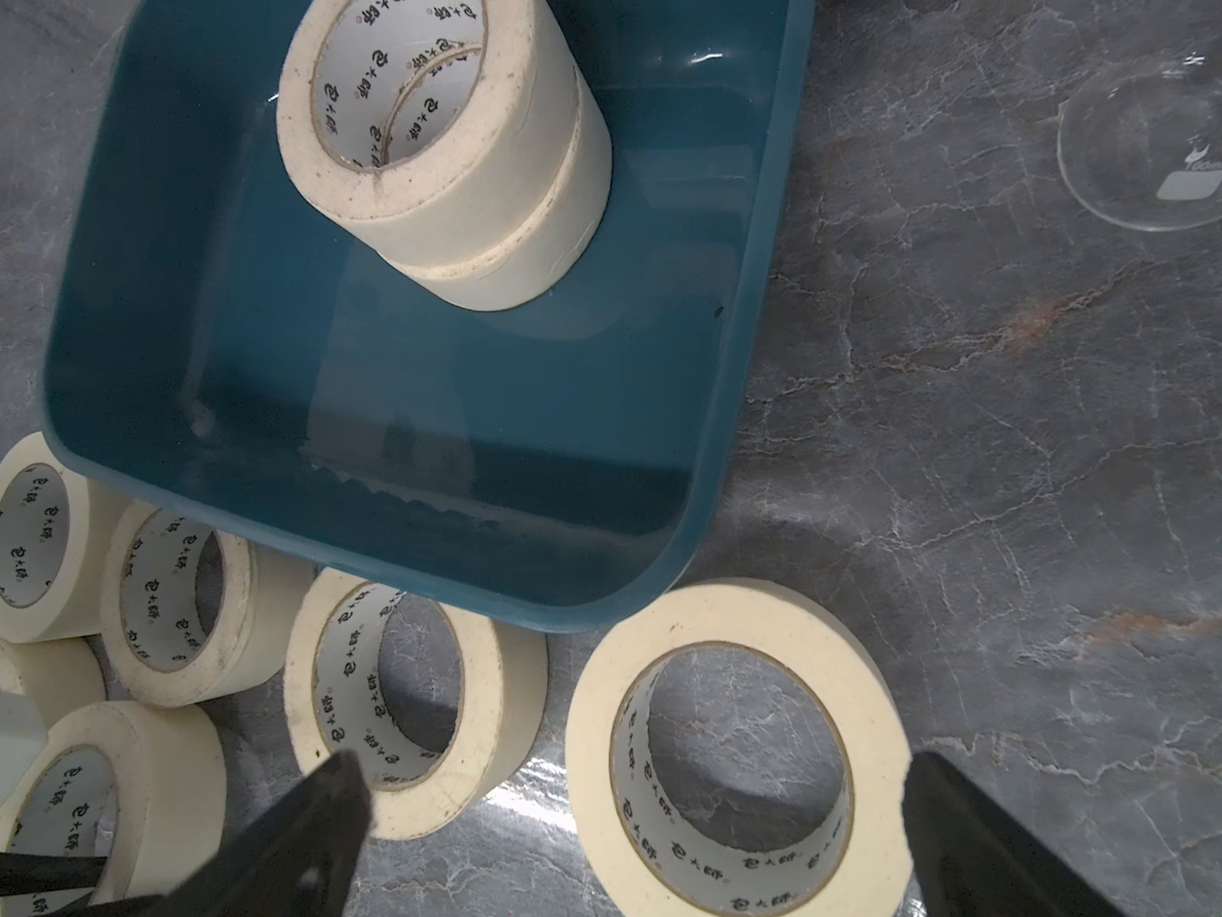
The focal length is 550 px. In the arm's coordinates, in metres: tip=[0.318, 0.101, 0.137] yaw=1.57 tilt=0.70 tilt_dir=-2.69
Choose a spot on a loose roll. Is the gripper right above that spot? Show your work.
Loose roll: pixel (732, 615)
Going straight down, the gripper lands at: (742, 663)
Gap right in the picture ≈ 0.003 m
Gap up in the picture ≈ 0.020 m
Picture right, in the arm's axes = (cos(yaw), sin(yaw)) = (cos(1.57), sin(1.57)) = (0.001, 1.000)
Picture up, in the arm's axes = (-sin(yaw), cos(yaw)) = (-1.000, 0.001)
Move = gap right · picture right + gap up · picture up = 0.003 · (0.001, 1.000) + 0.020 · (-1.000, 0.001) = (-0.020, 0.003) m
Goal = tip + move = (0.318, 0.101) + (-0.020, 0.003) = (0.298, 0.104) m
Distance to move = √((-0.020)² + 0.003²) = 0.02022 m
Lined up (within 0.02 m)? 0.02022 ≥ 0.02, so no
